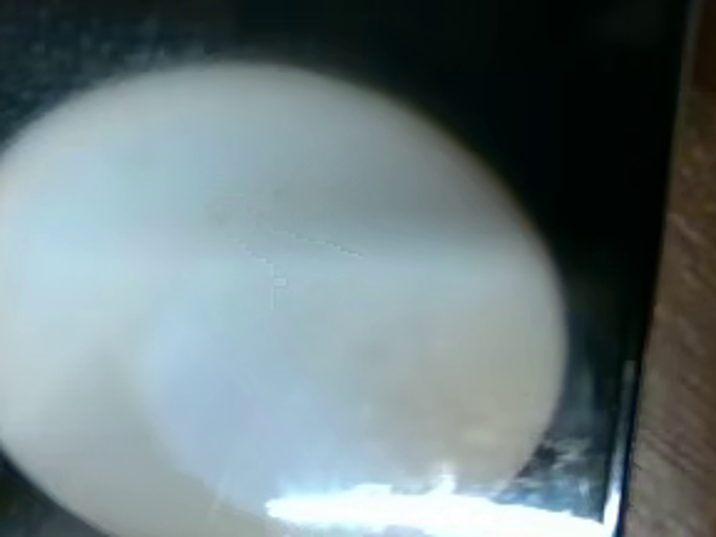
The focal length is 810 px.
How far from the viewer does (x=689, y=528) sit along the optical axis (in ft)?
0.312

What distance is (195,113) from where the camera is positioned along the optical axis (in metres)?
0.068

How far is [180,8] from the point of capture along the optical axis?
0.212ft

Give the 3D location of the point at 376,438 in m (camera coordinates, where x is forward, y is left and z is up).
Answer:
(0.082, -0.002, -0.017)

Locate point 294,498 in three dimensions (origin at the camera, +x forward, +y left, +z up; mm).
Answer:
(86, 7, -25)

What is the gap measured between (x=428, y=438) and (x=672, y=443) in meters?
0.029

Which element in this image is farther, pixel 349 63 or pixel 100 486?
pixel 100 486

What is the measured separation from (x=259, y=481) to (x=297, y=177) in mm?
34

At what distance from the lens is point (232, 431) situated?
0.082m

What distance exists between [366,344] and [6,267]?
0.035m

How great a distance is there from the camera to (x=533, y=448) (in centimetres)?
8.2

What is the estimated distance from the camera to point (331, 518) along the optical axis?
87mm

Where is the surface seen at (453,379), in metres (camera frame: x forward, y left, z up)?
(0.078, -0.009, -0.011)

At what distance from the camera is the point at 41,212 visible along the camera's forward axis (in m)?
0.073

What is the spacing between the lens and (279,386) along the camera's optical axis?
79 millimetres

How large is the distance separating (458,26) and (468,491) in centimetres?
4.8

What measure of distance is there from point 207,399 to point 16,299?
2.1cm

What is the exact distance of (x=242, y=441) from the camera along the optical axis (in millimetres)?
82

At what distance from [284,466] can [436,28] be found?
0.046 m
